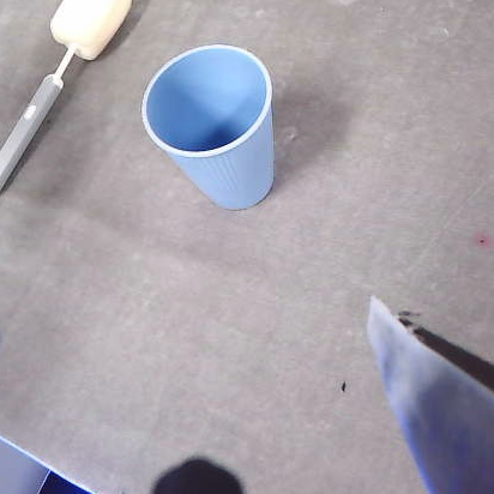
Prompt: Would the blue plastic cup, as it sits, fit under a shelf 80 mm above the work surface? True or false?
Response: false

